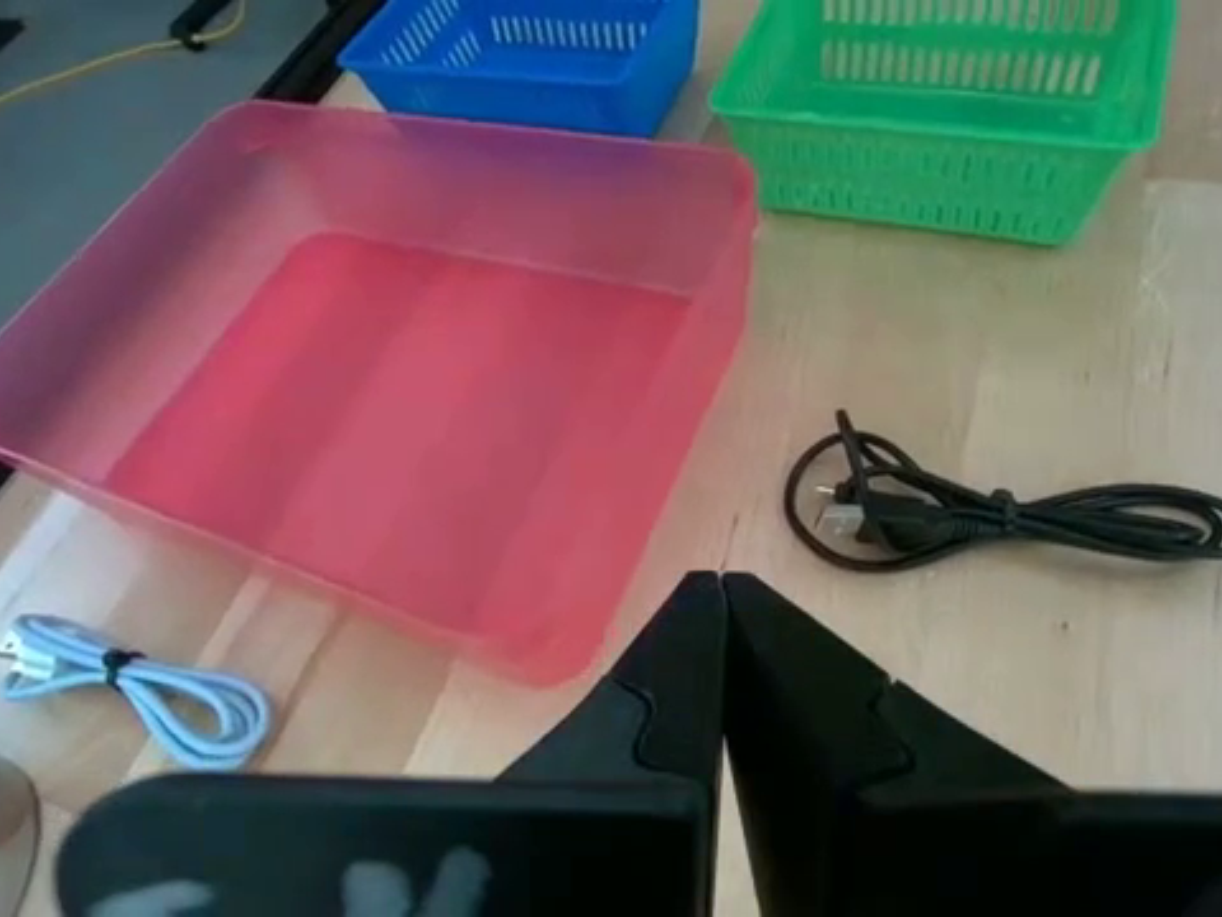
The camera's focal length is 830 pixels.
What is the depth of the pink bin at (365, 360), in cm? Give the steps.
Real size ≈ 19.1 cm
Edge pixels: (261, 556), (441, 121)
Size in pixels = sqrt((441 - 261)^2 + (556 - 121)^2) = 471 px
Depth = focal length * real size / size in pixels = 830 * 19.1 / 471 = 33.7 cm
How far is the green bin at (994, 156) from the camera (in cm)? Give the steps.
Real size ≈ 14.4 cm
Edge pixels: (729, 122), (1159, 122)
Size in pixels = 1159 - 729 = 430 px
Depth = focal length * real size / size in pixels = 830 * 14.4 / 430 = 27.8 cm
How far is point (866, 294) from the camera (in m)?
0.323
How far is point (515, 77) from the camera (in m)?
0.356
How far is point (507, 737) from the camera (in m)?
0.255
